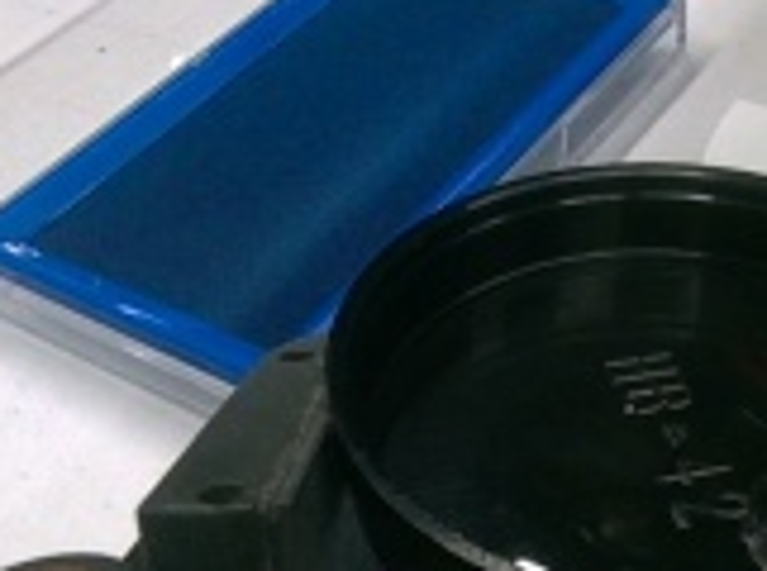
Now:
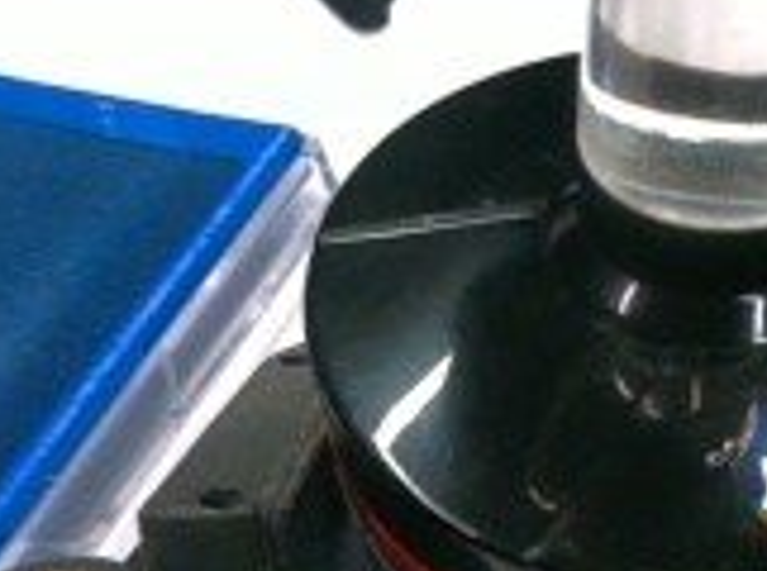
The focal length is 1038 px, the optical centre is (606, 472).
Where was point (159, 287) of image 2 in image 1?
[556, 82]
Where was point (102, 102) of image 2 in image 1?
out of view
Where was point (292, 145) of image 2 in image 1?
out of view
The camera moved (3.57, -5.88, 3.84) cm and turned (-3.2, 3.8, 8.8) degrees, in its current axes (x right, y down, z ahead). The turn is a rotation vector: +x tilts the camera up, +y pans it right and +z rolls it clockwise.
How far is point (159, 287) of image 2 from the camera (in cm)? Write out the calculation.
Same point in image 1: (556, 82)
Lens distortion: small
Corrected for the turn = (556, 82) rotated by (3.2, -3.8, -8.8) degrees = (419, 29)
Shift in x = 419 − 159 = 260 px
Pixels from centre = 419 − 606 = -187 px
Depth = (focal length × move right − pixels from centre × move ahead) ÷ shift = (1038 × 3.57 − (-187) × 3.84) ÷ 260 = (3705.66 − (-718.08)) ÷ 260 = 4423.74 ÷ 260 = 17.0 cm
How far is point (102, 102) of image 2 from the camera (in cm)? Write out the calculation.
Same point in image 1: out of view, so can't triangulate
Depth ≈ 19.1 cm
